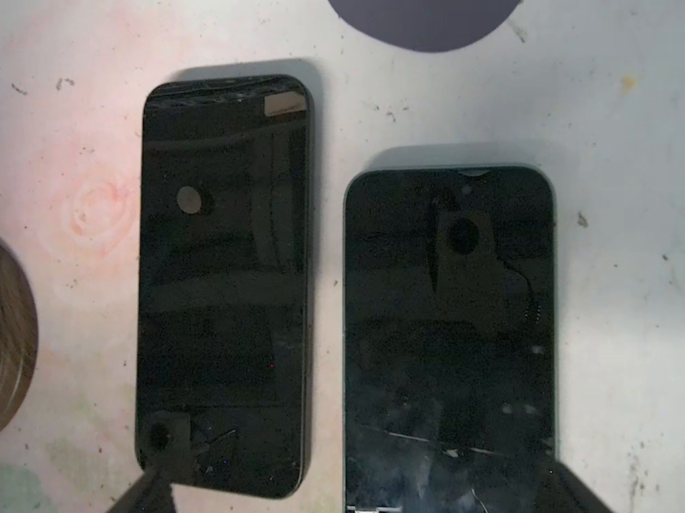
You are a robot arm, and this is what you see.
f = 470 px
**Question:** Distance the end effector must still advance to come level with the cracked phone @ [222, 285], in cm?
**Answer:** 8.9 cm

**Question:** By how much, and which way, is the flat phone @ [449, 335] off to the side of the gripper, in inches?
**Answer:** right: 1.4 in

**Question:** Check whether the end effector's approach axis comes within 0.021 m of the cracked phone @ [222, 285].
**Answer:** no

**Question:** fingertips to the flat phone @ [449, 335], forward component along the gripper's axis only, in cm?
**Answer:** 6.6 cm

